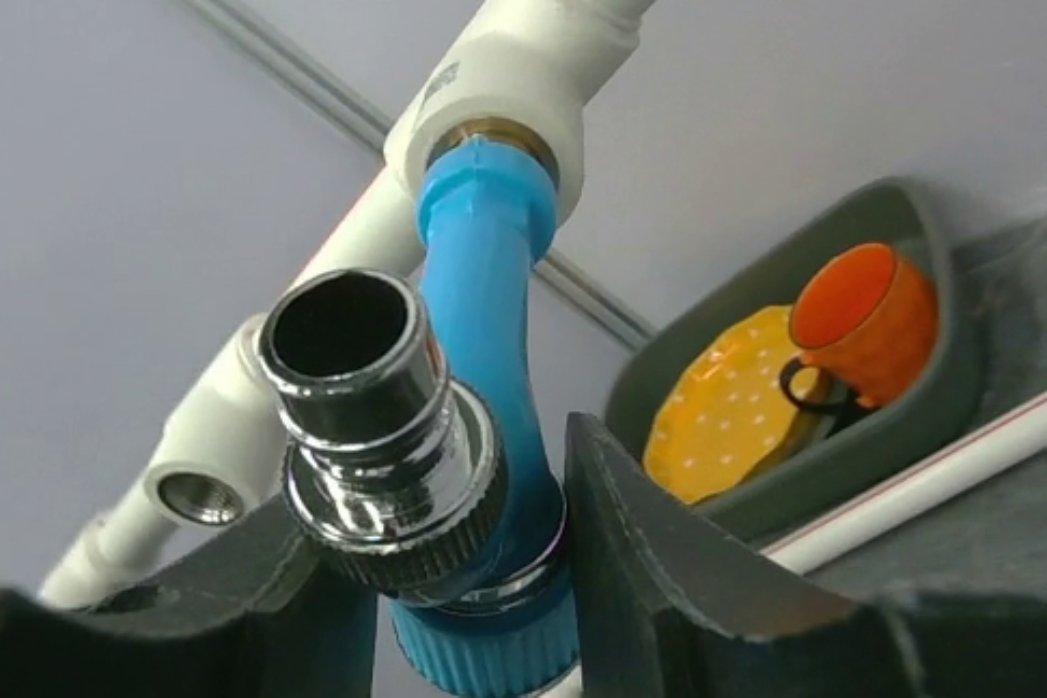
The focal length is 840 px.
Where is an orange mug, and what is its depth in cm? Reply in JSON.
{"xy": [864, 322], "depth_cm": 52.4}
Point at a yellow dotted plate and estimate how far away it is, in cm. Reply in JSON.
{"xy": [724, 425], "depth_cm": 69.4}
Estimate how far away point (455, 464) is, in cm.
8.5
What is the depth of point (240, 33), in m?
0.804
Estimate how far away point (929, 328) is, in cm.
53.1
